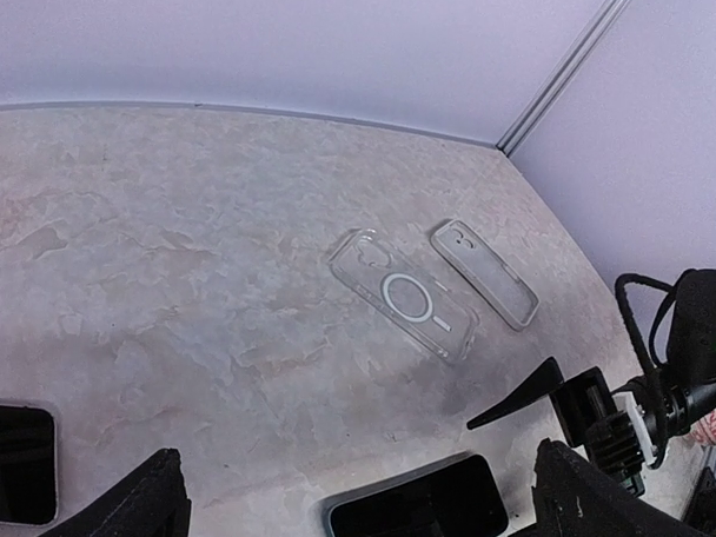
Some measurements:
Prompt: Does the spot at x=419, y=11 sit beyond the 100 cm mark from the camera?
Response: no

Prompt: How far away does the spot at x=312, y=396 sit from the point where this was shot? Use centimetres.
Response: 28.8 cm

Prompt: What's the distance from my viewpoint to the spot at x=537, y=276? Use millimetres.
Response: 544 mm

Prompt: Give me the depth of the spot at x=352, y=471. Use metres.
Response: 0.263 m

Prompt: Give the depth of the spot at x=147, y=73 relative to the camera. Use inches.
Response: 15.9 in

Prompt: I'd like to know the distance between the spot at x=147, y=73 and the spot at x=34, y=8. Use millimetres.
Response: 162 mm

